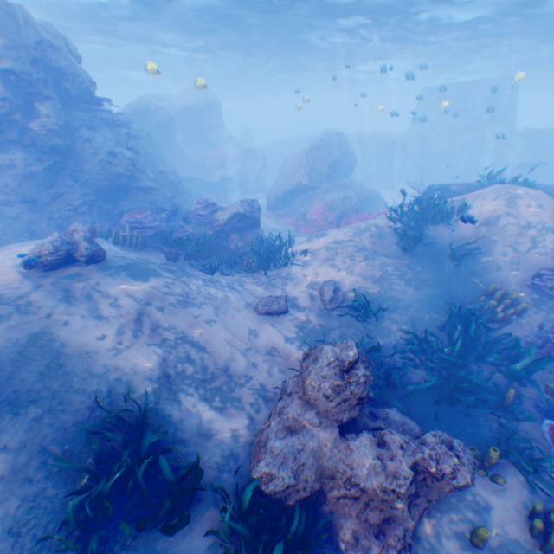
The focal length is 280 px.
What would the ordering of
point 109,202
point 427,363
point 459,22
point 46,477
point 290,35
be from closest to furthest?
point 46,477
point 427,363
point 109,202
point 459,22
point 290,35

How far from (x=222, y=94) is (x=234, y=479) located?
63889mm

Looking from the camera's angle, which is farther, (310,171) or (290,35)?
(290,35)

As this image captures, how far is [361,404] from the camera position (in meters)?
4.70

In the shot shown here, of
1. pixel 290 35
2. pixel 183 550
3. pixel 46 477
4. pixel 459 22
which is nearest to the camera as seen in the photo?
pixel 183 550

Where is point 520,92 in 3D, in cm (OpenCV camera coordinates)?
(4151, -3148, 4719)

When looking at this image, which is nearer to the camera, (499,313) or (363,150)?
(499,313)

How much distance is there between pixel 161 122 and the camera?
22.8 meters

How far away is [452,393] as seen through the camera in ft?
21.7

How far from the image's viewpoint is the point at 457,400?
6496mm

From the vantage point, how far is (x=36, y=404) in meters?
4.75

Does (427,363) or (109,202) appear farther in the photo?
(109,202)

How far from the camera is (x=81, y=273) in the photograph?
746 centimetres

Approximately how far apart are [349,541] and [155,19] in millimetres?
28415

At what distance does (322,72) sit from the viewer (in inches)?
1358

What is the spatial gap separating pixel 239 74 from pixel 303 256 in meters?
36.1

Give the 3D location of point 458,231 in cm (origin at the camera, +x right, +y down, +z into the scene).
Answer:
(687, -172, 1050)

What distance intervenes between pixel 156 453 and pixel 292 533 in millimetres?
2373

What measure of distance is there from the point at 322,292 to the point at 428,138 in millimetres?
31122

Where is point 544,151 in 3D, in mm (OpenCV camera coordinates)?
(25872, -12163, 26750)

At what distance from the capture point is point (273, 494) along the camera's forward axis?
421 cm

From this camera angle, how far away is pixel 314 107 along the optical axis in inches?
2990

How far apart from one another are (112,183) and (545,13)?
28314 millimetres
